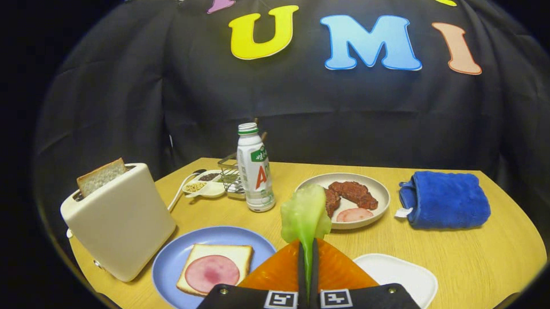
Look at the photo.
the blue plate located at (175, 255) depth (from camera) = 23.9 centimeters
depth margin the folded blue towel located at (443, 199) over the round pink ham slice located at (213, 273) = 3.9 centimeters
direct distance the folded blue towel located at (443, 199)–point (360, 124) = 45.1 centimeters
